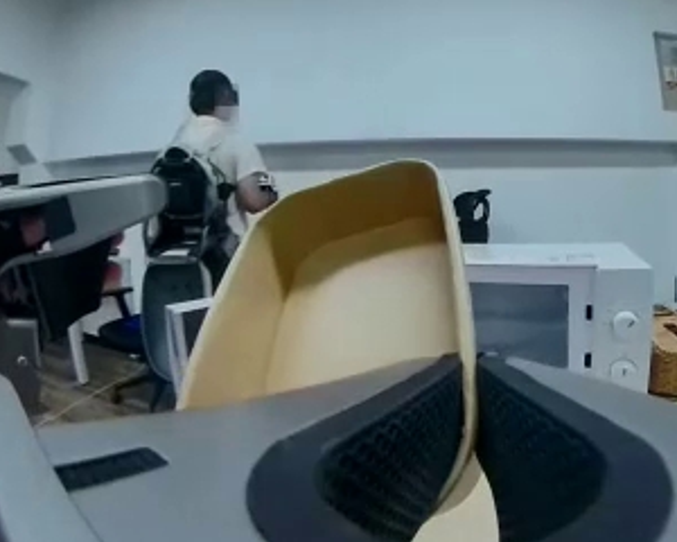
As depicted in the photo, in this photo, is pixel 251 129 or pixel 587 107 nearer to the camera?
pixel 587 107

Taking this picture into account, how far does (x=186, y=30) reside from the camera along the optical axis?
2.11 meters

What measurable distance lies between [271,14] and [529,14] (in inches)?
65.21

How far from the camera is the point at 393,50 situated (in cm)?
170.8

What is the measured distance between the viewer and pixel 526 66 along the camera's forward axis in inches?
58.32

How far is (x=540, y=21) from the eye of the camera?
1.39 m

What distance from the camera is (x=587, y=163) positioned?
1583 millimetres

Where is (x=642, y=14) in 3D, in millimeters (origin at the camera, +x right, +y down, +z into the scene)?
(1800, -1573, 1129)

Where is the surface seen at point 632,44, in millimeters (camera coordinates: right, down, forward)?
(1711, -1344, 1211)

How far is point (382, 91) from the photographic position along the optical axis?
5.834 ft

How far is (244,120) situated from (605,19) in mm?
2394

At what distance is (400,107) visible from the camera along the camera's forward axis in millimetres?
1765

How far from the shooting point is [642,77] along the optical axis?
1247 millimetres

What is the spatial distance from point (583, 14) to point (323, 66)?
1673 mm

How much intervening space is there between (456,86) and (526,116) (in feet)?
1.47
